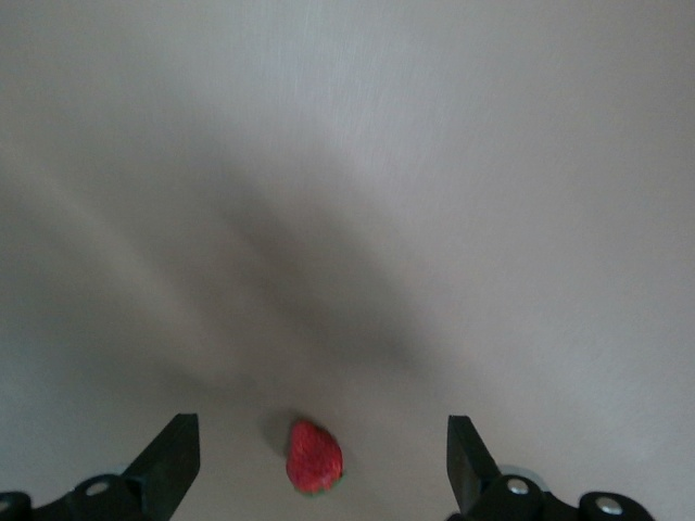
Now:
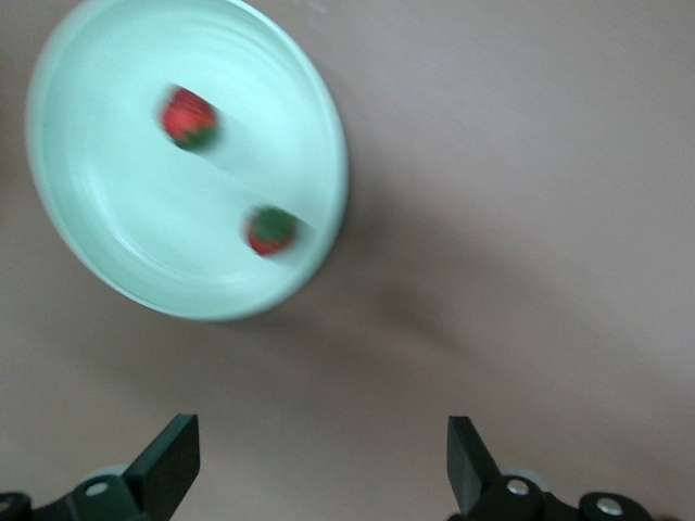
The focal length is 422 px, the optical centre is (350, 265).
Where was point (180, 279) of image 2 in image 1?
out of view
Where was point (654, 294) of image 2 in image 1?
[365, 144]
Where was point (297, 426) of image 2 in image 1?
out of view
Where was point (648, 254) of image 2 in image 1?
[369, 83]
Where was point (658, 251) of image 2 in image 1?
[381, 82]
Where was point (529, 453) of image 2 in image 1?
[172, 340]
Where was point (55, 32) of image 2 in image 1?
out of view
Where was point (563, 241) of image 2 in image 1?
[264, 25]
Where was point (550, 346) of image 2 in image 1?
[222, 183]
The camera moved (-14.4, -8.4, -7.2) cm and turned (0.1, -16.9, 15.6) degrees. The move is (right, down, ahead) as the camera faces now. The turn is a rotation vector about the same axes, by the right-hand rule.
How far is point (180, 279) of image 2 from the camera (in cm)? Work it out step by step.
Same point in image 1: out of view, so can't triangulate
Depth by eye ~ 29.1 cm
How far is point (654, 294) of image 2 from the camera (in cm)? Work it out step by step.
Same point in image 1: (365, 144)
Lens distortion: small
Corrected for the turn = (365, 144) rotated by (-0.1, 16.9, -15.6) degrees = (457, 123)
Shift in x = 457 - 654 = -197 px
Pixels from centre = 457 - 350 = 107 px
Depth = (focal length * move right - pixels from centre * move ahead) / shift = (422 * (-14.4) - 107 * (-7.2)) / (-197) = (-6076.8 - (-770.4)) / (-197) = -5306.4 / (-197) = 26.9 cm
